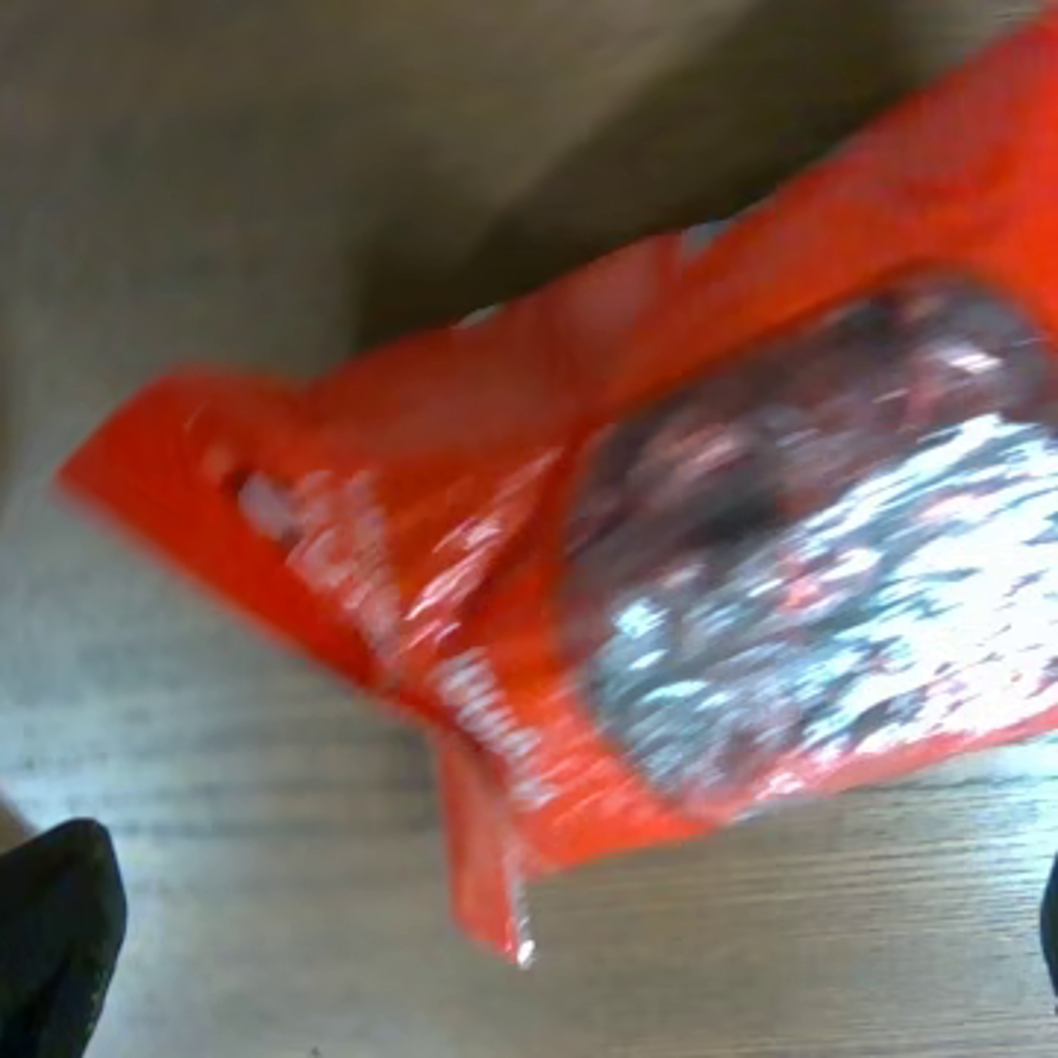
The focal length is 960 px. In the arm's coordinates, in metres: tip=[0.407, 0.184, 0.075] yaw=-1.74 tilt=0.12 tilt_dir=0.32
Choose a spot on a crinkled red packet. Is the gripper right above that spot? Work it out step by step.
Crinkled red packet: at (721, 527)
Spot straight below the gripper: (596, 677)
Gap right in the image ≈ 0.017 m
Gap up in the image ≈ 0.022 m
Image right, in the arm's axes = (cos(yaw), sin(yaw)) = (cos(-1.74), sin(-1.74)) = (-0.168, -0.986)
Image up, in the arm's axes = (-sin(yaw), cos(yaw)) = (0.986, -0.168)
Move = gap right · image right + gap up · image up = 0.017 · (-0.168, -0.986) + 0.022 · (0.986, -0.168) = (0.019, -0.020) m
Target = tip + move = (0.407, 0.184) + (0.019, -0.020) = (0.426, 0.164) m
Length of the move = √(0.019² + (-0.020)²) = 0.028 m
Lined up (within 0.02 m)? 0.028 ≥ 0.02, so no
